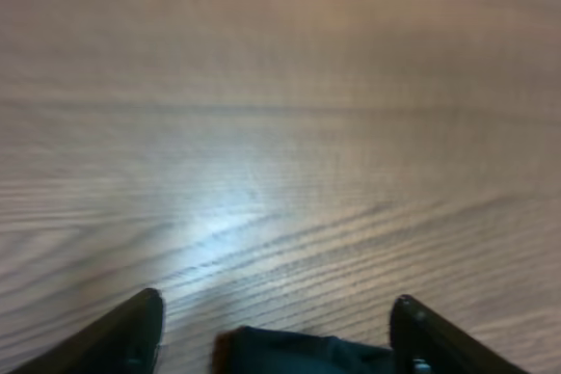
lateral gap from the fingertips to the black fabric @ <268, 352> ... left 0.3 inches
the black fabric @ <268, 352> ahead of fingertips along the gripper's pointing direction ... 3.6 inches
Up/down (gripper camera) from the gripper axis to the black fabric @ <268, 352> ... down
